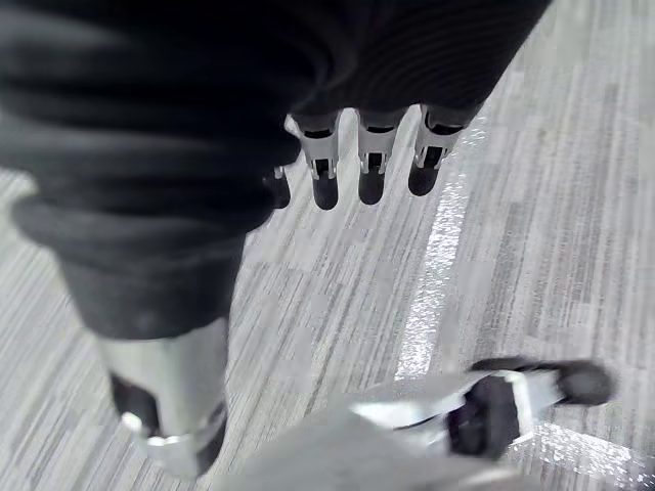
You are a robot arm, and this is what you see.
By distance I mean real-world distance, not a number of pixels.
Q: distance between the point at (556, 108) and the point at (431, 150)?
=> 781 mm
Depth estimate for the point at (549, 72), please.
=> 737 mm
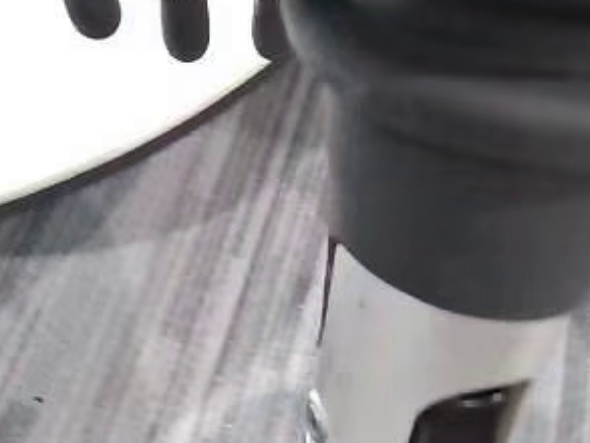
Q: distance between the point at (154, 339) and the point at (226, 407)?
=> 99 mm
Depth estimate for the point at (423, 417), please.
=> 92 mm
